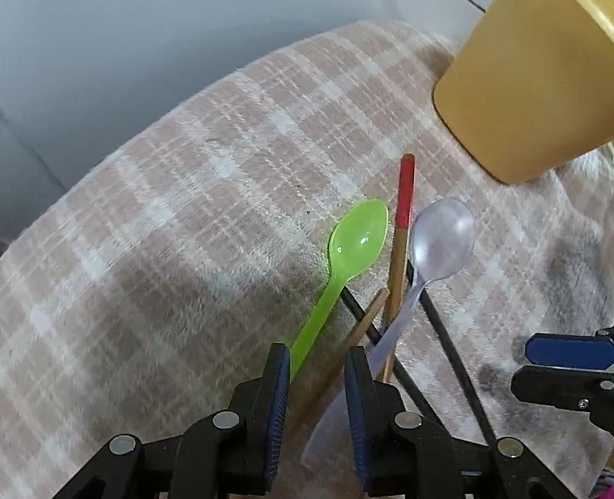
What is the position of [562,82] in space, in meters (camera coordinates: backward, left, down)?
(-0.114, -0.122, -0.083)

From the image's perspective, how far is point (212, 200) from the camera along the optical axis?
0.15 meters

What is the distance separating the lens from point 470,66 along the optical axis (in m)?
0.16

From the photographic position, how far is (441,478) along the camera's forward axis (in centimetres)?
5.4

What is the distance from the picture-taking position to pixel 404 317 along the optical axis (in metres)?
0.16

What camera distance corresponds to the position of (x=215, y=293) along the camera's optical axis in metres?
0.14

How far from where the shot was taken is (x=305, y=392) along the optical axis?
0.450ft

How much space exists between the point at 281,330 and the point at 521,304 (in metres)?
0.15

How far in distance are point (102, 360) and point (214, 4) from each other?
24.5 cm

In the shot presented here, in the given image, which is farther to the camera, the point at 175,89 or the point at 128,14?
the point at 175,89

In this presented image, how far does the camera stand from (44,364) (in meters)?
0.11

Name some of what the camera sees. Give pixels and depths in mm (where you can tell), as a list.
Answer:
- green spoon [347, 264]: 152 mm
- checked cloth [121, 253]: 132 mm
- red-tipped wooden chopstick [402, 220]: 170 mm
- yellow cup [551, 82]: 119 mm
- clear spoon [435, 253]

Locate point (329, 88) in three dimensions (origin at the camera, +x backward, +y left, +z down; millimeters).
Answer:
(-183, -13, -95)

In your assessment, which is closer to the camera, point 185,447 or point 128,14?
point 185,447

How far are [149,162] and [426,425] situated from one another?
0.15m

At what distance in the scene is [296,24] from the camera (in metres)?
0.25

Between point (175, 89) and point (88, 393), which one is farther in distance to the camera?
point (175, 89)

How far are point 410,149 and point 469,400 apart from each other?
14.6cm
